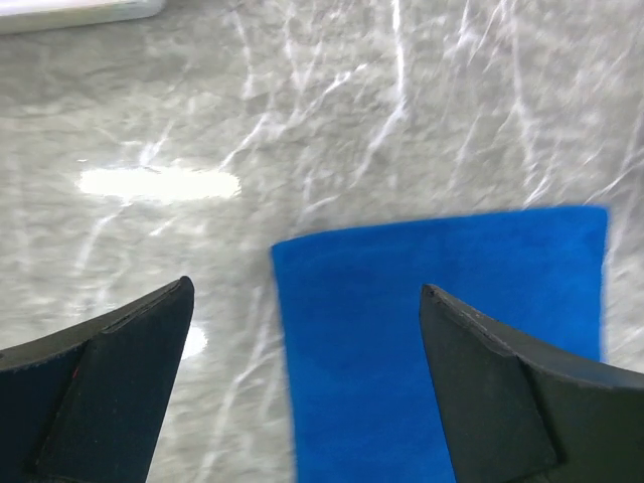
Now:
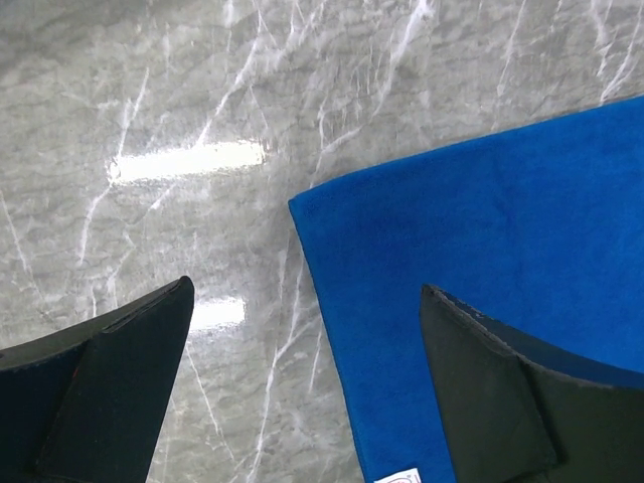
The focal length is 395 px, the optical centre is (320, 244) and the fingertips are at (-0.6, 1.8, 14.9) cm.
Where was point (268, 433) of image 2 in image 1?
[217, 451]
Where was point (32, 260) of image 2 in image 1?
[33, 264]
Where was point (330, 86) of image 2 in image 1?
[319, 159]
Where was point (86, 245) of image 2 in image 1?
[85, 257]
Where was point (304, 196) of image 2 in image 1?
[284, 245]
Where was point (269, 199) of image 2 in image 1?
[254, 243]
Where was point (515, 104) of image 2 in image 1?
[461, 196]
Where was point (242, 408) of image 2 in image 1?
[198, 424]
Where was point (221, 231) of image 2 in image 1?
[208, 264]
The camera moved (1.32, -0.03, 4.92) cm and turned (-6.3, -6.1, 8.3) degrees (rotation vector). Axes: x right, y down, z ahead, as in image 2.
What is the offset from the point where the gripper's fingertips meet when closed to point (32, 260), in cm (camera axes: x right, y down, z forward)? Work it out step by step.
Match in image 1: (33, 264)
Lens distortion: small
Corrected for the turn = (33, 264) rotated by (6.3, 6.1, -8.3) degrees = (96, 256)
Shift in x = 96 - 32 = 64 px
Pixels from centre = 96 - 320 = -224 px
Depth = (focal length * move right - pixels from centre * move ahead) / shift = (395 * 1.32 - (-224) * 4.92) / 64 = (521.4 - (-1102.08)) / 64 = 1623.48 / 64 = 25.4 cm
Right of the camera ~ -18.8 cm
Down from the camera ~ 1.0 cm
From the fingertips = (right, down, depth) - fingertips = (-18.8, 1.0, 25.4) - (-0.6, 1.8, 14.9) = (-18.2, -0.8, 10.5) cm
If I closed now, would that point be between the fingertips? no
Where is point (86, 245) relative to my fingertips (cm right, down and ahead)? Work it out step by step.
Match in image 1: (85, 257)
Lens distortion: small
Corrected for the turn = (85, 257) rotated by (6.3, 6.1, -8.3) degrees = (140, 243)
Shift in x = 140 - 86 = 54 px
Pixels from centre = 140 - 320 = -180 px
Depth = (focal length * move right - pixels from centre * move ahead) / shift = (395 * 1.32 - (-180) * 4.92) / 54 = (521.4 - (-885.6)) / 54 = 1407 / 54 = 26.1 cm
Right of the camera ~ -15.7 cm
Down from the camera ~ 0.1 cm
From the fingertips = (right, down, depth) - fingertips = (-15.7, 0.1, 26.1) - (-0.6, 1.8, 14.9) = (-15.1, -1.7, 11.2) cm
If I closed now, would that point be between the fingertips? no
